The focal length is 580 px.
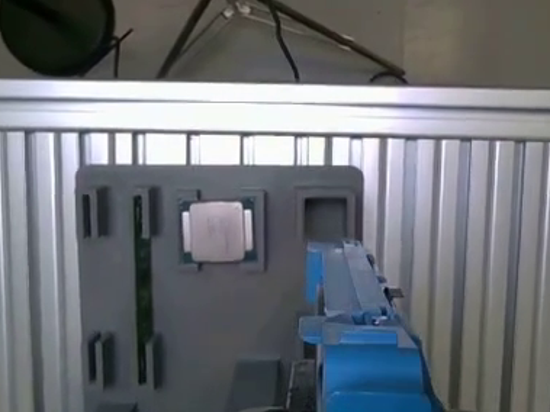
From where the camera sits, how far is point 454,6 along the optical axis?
1.165 meters

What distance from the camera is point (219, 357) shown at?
1.380 feet

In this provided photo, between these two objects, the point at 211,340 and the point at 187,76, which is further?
the point at 187,76

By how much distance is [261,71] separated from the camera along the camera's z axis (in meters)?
1.154

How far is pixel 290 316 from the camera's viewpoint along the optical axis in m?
0.416

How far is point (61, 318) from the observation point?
1.405 feet

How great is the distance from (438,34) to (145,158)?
924 millimetres

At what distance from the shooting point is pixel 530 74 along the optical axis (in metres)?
1.174

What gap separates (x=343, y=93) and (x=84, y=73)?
35.80 inches

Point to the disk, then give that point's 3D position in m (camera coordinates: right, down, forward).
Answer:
(57,18), at (-0.430, -0.372, 1.151)

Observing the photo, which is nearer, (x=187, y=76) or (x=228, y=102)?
(x=228, y=102)

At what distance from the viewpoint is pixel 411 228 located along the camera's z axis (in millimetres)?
417

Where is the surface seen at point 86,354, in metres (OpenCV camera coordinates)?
(-0.132, 0.104, 0.409)

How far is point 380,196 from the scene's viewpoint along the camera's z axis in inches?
16.36

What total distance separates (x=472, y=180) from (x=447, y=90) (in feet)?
0.222

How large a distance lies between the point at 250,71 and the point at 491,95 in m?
0.798

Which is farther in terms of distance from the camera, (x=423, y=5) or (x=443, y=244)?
(x=423, y=5)

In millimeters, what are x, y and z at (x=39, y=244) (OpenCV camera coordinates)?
(-171, 28, 425)
